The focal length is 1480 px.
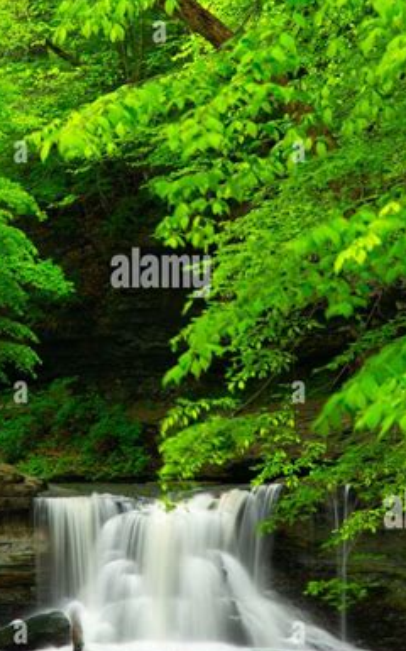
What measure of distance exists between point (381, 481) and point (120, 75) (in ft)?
64.7

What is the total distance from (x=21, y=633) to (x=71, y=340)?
41.1 ft

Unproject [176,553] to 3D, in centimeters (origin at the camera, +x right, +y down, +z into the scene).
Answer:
(-44, 381, 2468)

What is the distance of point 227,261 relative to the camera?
435 inches

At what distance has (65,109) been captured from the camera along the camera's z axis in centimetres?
3051

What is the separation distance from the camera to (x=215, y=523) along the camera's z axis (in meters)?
25.0

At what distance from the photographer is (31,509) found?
2513 centimetres

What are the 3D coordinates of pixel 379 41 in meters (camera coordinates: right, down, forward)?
(1.03, -1.66, 8.67)

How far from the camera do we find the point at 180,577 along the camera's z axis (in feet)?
80.1

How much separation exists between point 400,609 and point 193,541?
143 inches

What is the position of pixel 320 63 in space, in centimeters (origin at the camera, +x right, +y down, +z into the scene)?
(88, -197, 1110)

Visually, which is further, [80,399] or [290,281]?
[80,399]

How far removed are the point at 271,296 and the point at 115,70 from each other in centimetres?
2293

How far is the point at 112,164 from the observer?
34.3 metres

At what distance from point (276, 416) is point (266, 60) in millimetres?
3768

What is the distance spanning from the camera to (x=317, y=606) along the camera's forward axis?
24469 millimetres

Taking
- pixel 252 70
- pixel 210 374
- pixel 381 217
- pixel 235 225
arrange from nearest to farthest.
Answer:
pixel 381 217 → pixel 252 70 → pixel 235 225 → pixel 210 374

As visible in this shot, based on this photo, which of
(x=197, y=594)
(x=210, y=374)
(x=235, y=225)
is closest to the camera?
(x=235, y=225)

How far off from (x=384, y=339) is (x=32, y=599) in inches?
567

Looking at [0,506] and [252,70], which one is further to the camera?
[0,506]

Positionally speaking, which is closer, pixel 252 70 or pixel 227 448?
pixel 252 70

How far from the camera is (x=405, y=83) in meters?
9.81

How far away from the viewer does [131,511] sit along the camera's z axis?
83.4ft
